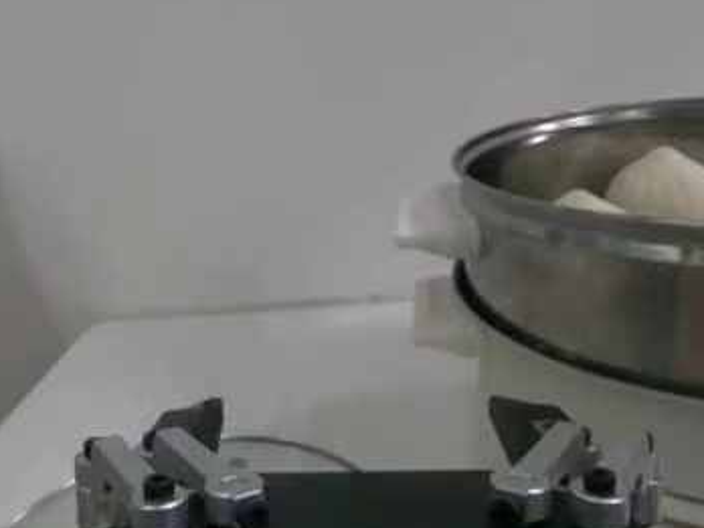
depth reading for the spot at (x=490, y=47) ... 64.5cm.
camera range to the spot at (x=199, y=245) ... 73.1cm.
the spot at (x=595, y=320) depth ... 28.7cm.
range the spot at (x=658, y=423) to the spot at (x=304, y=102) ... 48.3cm.
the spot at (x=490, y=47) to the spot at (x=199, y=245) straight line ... 36.8cm.
